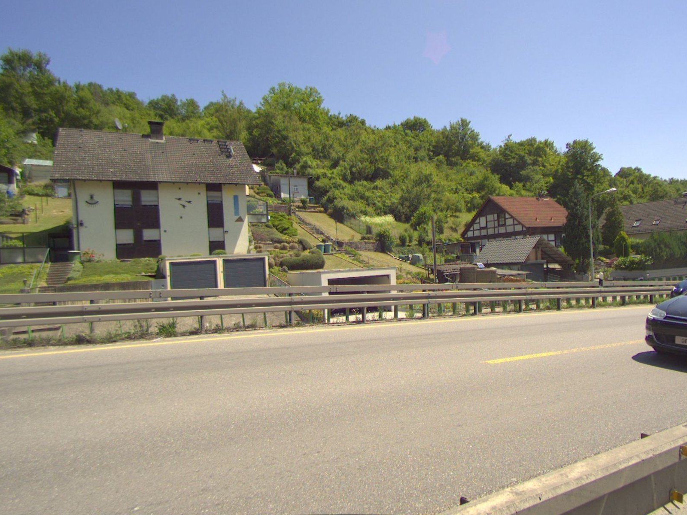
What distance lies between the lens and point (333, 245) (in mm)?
43205

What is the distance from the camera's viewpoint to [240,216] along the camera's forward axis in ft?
114

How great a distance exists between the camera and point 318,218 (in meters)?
53.3

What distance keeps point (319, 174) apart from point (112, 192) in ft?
121

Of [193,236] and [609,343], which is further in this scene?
[193,236]

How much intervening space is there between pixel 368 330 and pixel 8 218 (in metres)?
40.5

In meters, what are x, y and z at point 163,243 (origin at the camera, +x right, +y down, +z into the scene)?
(-13.56, -0.99, 32.13)

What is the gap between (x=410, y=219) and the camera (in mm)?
56593

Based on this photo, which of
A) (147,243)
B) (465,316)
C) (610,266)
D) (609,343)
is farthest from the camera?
(610,266)

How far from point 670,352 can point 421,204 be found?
165ft

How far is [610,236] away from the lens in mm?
52165

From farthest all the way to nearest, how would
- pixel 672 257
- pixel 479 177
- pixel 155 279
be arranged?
pixel 479 177 > pixel 672 257 > pixel 155 279

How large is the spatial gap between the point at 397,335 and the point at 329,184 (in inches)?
2162

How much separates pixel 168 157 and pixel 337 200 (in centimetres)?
2604

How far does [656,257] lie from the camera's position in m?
35.4

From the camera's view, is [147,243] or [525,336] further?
[147,243]

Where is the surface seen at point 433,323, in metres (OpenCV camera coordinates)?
(2.09, 1.48, 9.82)

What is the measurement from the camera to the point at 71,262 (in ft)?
91.0

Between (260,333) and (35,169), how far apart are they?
53235 millimetres

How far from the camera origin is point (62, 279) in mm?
26051

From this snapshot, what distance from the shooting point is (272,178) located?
6364 cm

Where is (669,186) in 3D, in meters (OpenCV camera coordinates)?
(57.12, -11.87, 73.45)

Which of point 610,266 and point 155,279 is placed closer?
point 155,279
